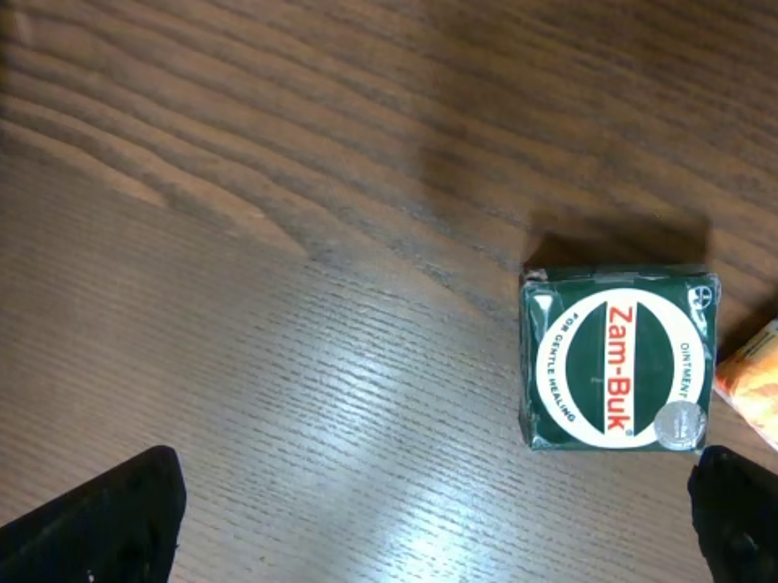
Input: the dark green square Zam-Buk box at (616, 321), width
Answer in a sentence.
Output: The physical width of the dark green square Zam-Buk box at (616, 321) comes out to 6.2 centimeters.
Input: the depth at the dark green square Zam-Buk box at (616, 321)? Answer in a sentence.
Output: Seen from the camera, the dark green square Zam-Buk box at (616, 321) lies at a depth of 17.2 centimeters.
